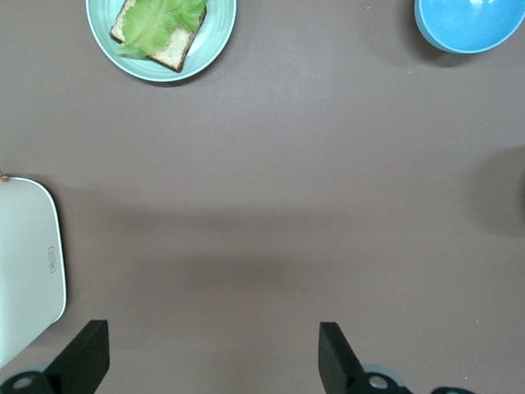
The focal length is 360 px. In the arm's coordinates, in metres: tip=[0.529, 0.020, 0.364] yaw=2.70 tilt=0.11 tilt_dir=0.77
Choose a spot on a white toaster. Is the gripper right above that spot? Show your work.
White toaster: pixel (2, 273)
Where the gripper would land: (240, 190)
Gap right in the image ≈ -0.271 m
Gap up in the image ≈ -0.067 m
Image right, in the arm's axes = (cos(yaw), sin(yaw)) = (cos(2.70), sin(2.70)) = (-0.904, 0.427)
Image up, in the arm's axes = (-sin(yaw), cos(yaw)) = (-0.427, -0.904)
Move = gap right · image right + gap up · image up = -0.271 · (-0.904, 0.427) + (-0.067) · (-0.427, -0.904) = (0.274, -0.055) m
Goal = tip + move = (0.529, 0.020) + (0.274, -0.055) = (0.803, -0.035) m
Length of the move = √(0.274² + (-0.055)²) = 0.279 m
Lined up (within 0.02 m)? 0.279 ≥ 0.02, so no
